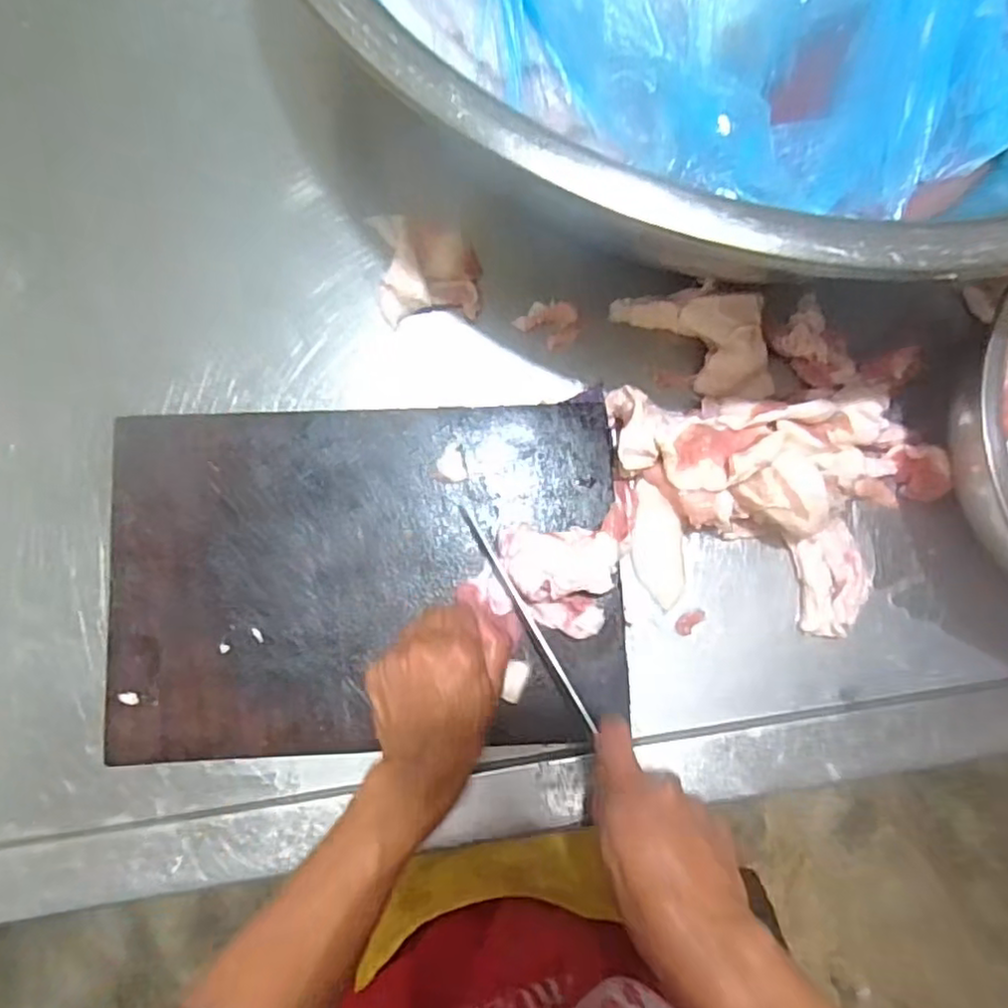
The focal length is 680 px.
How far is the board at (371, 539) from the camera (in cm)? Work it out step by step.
Opposite edges: (110, 500), (612, 500)
True size ≈ 37.9 cm
Size in the image = 612 - 110 = 502 px
Depth = focal length × true size / size in the image = 680 × 37.9 / 502 = 51.3 cm
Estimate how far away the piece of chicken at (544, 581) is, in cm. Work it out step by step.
Opposite edges: (469, 580), (605, 621)
True size ≈ 10.2 cm
Size in the image = √((605 - 469)² + (621 - 580)²) = 142 px
Depth = focal length × true size / size in the image = 680 × 10.2 / 142 = 48.8 cm
